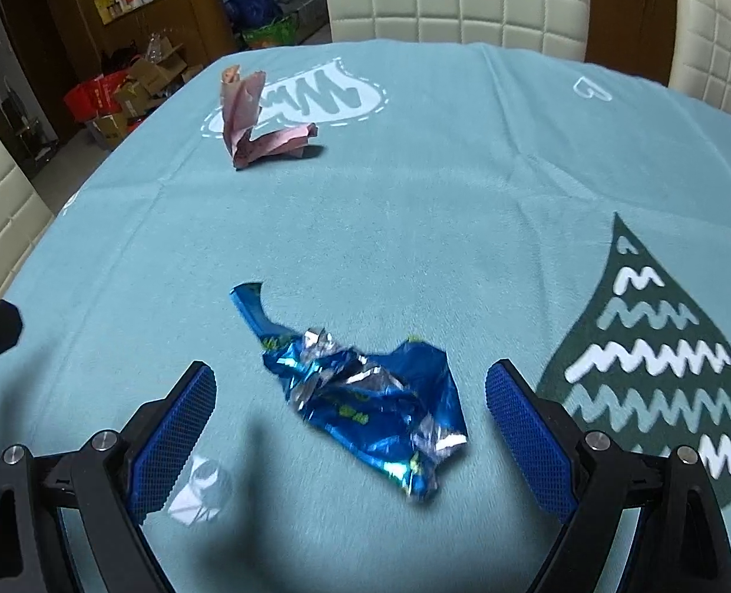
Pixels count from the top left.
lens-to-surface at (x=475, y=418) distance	13 centimetres
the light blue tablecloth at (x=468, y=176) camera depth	20 centimetres
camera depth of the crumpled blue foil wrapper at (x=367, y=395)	11 centimetres
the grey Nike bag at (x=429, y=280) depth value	not visible
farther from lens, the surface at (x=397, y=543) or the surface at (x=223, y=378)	the surface at (x=223, y=378)
